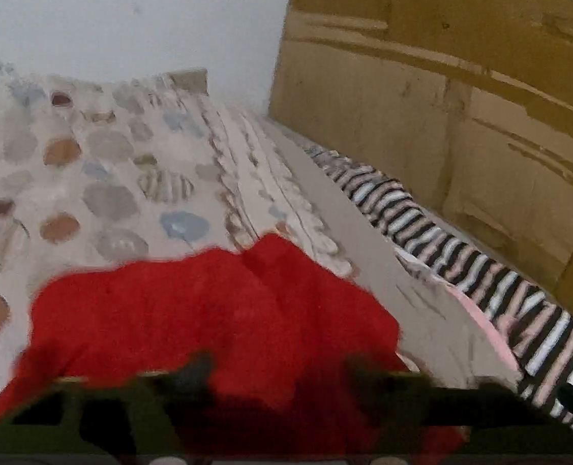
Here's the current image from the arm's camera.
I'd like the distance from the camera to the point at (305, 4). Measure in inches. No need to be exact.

52 in

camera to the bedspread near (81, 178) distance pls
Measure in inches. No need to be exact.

17 in

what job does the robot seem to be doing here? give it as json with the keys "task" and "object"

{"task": "picking up or folding a cloth", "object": "red cloth"}

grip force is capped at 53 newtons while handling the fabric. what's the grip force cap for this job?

53 newtons

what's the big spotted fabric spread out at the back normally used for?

it looks like bedding, so it'd normally be used to cover a bed.

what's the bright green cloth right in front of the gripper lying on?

that cloth is actually red, not green, and it's lying on the patterned fabric.

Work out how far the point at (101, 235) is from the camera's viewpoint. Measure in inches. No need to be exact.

15 in

